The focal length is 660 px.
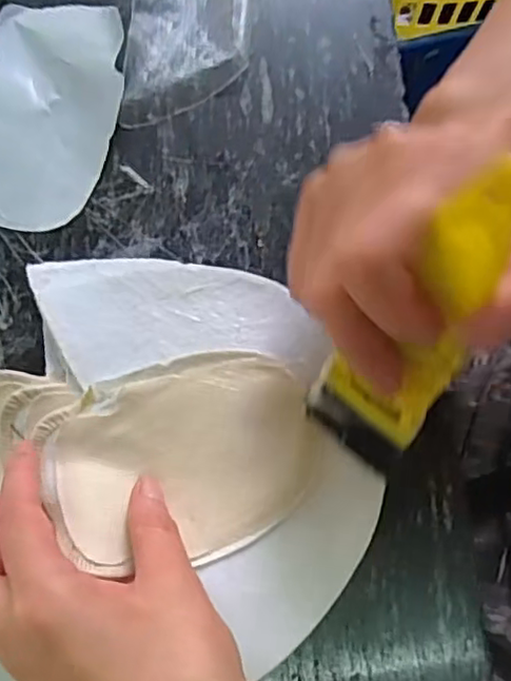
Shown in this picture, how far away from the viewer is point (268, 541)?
0.251 metres

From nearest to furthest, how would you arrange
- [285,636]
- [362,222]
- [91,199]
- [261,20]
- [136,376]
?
[362,222] < [285,636] < [136,376] < [91,199] < [261,20]

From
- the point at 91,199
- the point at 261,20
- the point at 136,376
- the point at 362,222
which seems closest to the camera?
the point at 362,222

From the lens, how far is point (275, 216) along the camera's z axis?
0.312 meters

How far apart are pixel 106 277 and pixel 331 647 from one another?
18.0cm

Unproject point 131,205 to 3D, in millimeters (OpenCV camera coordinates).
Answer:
(-58, -61, 309)

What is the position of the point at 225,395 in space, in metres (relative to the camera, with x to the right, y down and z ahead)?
(-0.013, 0.023, 0.266)

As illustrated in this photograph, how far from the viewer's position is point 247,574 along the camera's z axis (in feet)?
0.798

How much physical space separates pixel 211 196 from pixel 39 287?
8.9 cm

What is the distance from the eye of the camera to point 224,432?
263mm

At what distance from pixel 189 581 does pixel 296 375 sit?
0.098m

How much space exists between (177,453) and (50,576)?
0.081 meters

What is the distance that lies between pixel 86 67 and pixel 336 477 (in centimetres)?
21.8

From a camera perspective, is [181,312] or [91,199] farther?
[91,199]

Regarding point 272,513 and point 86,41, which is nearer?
point 272,513

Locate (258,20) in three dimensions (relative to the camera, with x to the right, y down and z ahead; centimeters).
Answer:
(-0.1, -15.0, 34.2)

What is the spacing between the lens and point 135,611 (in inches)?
7.67

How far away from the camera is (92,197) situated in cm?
30.7

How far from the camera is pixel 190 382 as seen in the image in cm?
26.7

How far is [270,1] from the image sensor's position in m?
0.344

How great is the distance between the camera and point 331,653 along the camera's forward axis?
0.256 m

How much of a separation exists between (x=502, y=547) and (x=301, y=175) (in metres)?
0.241

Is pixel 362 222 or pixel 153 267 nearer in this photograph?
pixel 362 222
